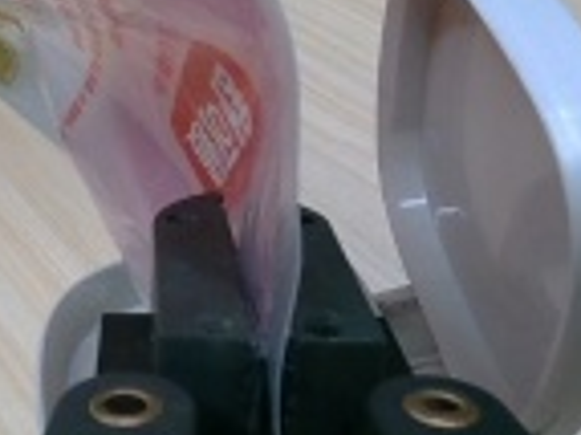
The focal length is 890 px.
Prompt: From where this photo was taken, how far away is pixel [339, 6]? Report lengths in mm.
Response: 423

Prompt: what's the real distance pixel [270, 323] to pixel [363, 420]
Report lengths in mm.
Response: 16

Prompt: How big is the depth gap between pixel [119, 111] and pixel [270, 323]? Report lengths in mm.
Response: 62

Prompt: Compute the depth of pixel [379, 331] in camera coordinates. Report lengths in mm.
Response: 82

